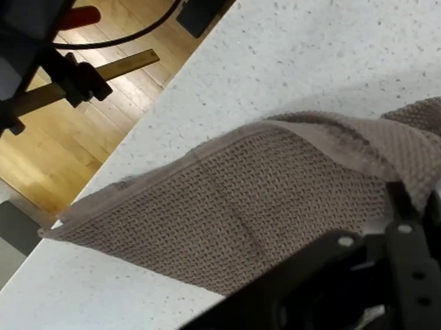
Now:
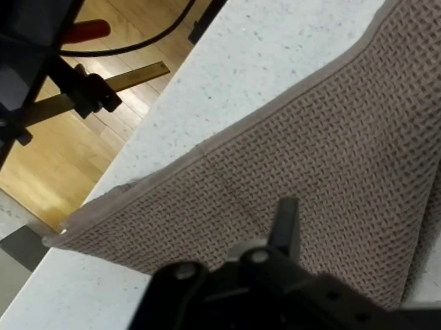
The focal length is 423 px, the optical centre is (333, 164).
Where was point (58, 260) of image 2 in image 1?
[51, 249]
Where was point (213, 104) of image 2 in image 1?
[207, 110]
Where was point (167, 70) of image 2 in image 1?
[157, 59]
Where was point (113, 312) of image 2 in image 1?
[105, 298]
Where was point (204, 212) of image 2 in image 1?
[196, 211]
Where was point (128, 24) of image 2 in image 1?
[114, 1]
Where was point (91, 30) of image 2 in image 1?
[82, 17]
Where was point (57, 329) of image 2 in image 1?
[49, 312]
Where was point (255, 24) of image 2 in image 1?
[250, 38]
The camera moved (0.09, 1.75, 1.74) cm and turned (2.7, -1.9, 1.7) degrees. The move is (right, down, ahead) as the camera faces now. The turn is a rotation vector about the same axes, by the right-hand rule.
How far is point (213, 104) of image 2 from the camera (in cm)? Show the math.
Same point in image 1: (207, 110)
Lens distortion: small
Corrected for the turn = (207, 110) rotated by (-2.7, 1.9, -1.7) degrees = (221, 134)
Shift in y = 134 - 104 = 30 px
Pixels from centre = 134 - 164 = -30 px
Depth = (focal length * move down - pixels from centre * move ahead) / shift = (423 * 1.75 - (-30) * 1.74) / 30 = (740.25 - (-52.2)) / 30 = 792.45 / 30 = 26.4 cm
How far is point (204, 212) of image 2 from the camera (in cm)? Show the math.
Same point in image 1: (196, 211)
Lens distortion: small
Corrected for the turn = (196, 211) rotated by (-2.7, 1.9, -1.7) degrees = (212, 235)
Shift in y = 235 - 212 = 23 px
Pixels from centre = 235 - 164 = 71 px
Depth = (focal length * move down - pixels from centre * move ahead) / shift = (423 * 1.75 - 71 * 1.74) / 23 = (740.25 - 123.54) / 23 = 616.71 / 23 = 26.8 cm
